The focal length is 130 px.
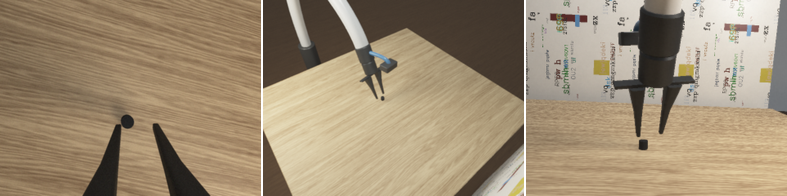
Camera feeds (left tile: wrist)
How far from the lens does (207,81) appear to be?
19.4cm

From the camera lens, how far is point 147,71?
0.610 feet

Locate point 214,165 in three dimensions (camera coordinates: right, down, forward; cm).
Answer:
(11.9, 9.5, 19.1)

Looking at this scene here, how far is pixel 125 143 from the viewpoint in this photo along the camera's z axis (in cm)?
18.0

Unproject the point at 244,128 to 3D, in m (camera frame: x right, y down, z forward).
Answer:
(0.168, 0.045, 0.197)

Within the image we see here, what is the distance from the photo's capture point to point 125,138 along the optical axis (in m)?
0.18

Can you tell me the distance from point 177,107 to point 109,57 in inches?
4.57

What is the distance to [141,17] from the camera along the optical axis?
187 millimetres

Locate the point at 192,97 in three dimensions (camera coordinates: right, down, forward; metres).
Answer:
(0.088, -0.001, 0.191)

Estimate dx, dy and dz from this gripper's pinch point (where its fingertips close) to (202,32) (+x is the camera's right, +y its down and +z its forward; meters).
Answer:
(0.097, -0.128, 0.041)

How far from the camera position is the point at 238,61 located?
7.85 inches

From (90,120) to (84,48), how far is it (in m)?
0.10

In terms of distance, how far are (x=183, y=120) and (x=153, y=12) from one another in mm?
157

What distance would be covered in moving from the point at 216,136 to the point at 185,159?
0.186ft

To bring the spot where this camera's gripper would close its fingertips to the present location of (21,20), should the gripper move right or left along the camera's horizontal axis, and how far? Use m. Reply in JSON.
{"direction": "left", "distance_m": 0.147}

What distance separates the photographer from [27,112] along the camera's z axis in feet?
0.56

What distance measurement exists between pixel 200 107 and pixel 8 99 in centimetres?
25.4

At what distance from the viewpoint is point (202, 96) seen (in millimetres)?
193

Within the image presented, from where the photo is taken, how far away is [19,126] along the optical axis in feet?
0.55

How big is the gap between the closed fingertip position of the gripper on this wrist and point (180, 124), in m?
0.07

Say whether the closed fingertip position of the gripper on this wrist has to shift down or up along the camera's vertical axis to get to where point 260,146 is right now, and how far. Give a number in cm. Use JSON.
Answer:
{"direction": "down", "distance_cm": 3.9}

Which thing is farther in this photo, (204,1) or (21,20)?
(204,1)

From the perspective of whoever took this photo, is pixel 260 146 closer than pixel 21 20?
No

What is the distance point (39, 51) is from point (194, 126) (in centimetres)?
23.0
